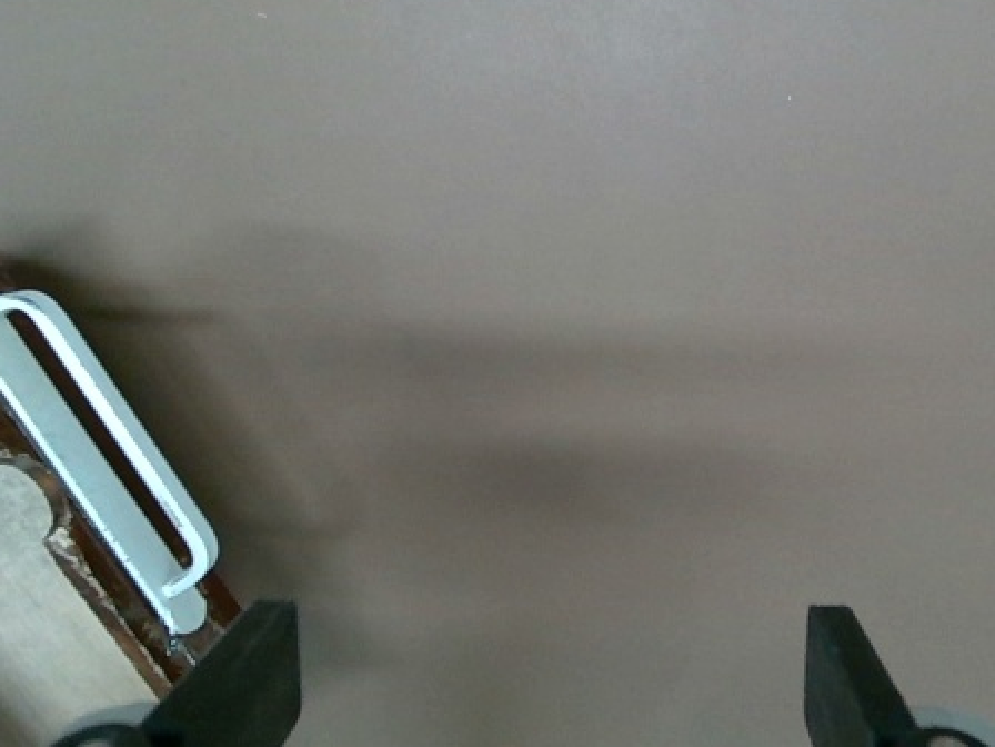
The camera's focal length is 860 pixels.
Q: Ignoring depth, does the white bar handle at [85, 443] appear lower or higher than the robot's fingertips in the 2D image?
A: higher
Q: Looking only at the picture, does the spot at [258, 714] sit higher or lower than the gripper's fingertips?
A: lower
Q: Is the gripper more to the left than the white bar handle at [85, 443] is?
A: no
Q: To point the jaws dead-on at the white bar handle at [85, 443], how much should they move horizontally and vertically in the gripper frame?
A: 9.9 in to the left; 2.6 in down
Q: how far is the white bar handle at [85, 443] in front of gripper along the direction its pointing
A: 10.4 in
